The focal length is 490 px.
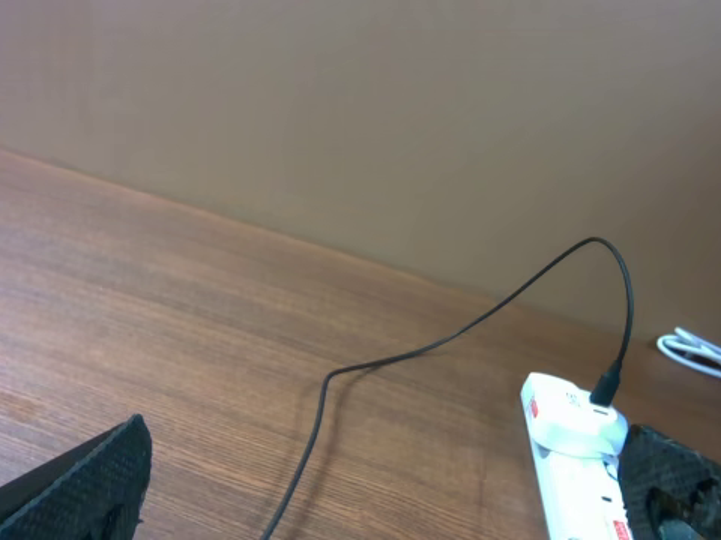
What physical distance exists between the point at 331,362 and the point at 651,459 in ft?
1.17

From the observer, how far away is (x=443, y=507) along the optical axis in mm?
314

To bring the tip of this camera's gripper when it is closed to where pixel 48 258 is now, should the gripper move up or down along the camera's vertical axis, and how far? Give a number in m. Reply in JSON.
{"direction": "up", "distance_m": 0.045}

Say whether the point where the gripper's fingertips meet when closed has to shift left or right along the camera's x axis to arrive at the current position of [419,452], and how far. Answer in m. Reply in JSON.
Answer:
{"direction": "right", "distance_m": 0.039}

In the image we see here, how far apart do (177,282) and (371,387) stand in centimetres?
22.0

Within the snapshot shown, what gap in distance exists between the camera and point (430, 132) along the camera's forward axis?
1.847 ft

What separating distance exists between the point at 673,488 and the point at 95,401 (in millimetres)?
347

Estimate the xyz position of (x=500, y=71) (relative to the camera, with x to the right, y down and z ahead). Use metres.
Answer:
(0.154, -0.217, 0.521)

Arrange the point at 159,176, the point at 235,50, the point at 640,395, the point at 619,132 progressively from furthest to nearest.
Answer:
the point at 159,176
the point at 235,50
the point at 619,132
the point at 640,395

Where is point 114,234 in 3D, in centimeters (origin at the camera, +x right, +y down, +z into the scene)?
(-26.7, -3.9, 54.4)

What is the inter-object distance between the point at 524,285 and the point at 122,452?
1.904ft

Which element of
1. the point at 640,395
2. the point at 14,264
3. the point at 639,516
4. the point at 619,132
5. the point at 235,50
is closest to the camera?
the point at 639,516

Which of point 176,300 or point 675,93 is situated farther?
point 675,93

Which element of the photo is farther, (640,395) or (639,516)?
(640,395)

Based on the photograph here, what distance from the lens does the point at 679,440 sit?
1.424ft

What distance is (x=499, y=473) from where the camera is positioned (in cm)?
35.1

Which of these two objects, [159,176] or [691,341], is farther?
[159,176]

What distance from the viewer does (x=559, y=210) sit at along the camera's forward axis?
566 millimetres

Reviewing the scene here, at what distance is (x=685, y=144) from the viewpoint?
0.51 meters

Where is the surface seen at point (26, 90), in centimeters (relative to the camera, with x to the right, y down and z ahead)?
(-43.5, -23.5, 65.3)

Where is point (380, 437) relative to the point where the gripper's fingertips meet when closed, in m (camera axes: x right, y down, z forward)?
(0.011, 0.089, 0.264)

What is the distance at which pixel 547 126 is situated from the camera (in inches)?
20.99

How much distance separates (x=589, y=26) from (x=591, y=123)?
0.324 ft

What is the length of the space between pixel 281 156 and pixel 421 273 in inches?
9.11

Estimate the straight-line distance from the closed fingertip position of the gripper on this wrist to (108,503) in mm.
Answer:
49

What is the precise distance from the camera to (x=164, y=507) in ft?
0.90

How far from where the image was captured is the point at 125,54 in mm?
605
